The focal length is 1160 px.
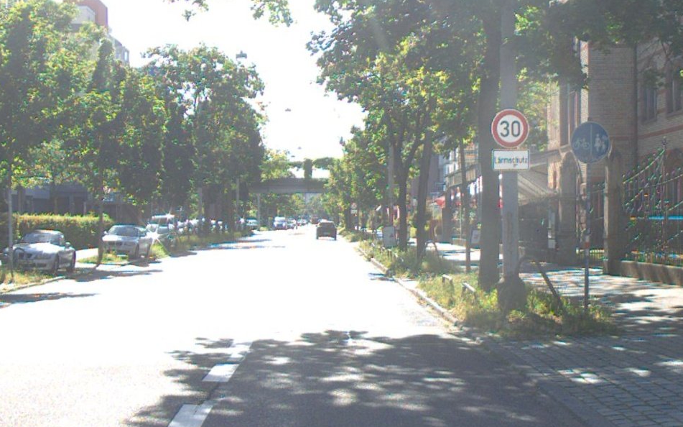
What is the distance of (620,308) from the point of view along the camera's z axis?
1846cm

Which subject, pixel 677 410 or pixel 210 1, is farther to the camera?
pixel 210 1

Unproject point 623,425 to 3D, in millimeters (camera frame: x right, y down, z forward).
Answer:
(2135, 1529, 8756)

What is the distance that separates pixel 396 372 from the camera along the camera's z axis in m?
12.2

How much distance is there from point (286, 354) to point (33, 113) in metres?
20.9

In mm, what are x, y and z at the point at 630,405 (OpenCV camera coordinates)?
(2433, 1538, 9743)

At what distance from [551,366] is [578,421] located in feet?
10.0

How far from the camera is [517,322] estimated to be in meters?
16.8

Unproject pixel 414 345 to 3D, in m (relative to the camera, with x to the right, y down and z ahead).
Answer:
(0.94, 1.61, 14.91)

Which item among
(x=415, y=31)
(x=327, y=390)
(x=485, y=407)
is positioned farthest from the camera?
(x=415, y=31)

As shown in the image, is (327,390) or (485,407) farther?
(327,390)

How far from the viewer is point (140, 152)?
5710 cm

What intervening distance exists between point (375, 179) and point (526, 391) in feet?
159

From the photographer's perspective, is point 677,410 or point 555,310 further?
point 555,310

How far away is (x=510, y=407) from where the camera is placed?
9.68m

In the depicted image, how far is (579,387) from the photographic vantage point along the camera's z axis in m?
10.8

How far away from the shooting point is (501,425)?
9.04 m

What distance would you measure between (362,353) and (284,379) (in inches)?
94.5

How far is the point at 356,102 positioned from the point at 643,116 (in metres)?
11.8

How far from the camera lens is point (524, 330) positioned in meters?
16.2

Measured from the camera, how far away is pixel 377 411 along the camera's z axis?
956 centimetres

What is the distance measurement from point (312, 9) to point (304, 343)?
9.86 m

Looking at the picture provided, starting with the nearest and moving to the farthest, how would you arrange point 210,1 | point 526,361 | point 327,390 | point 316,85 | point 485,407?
point 485,407 < point 327,390 < point 526,361 < point 210,1 < point 316,85
